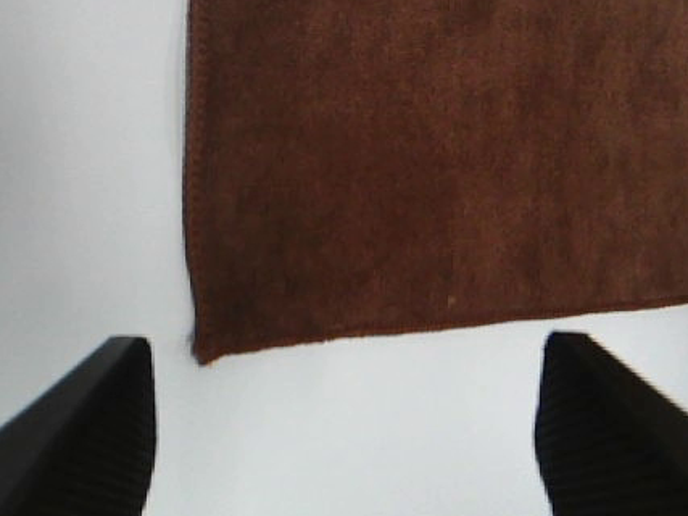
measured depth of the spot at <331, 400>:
24 centimeters
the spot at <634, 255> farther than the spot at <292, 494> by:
8 centimeters
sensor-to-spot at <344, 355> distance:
25 centimeters
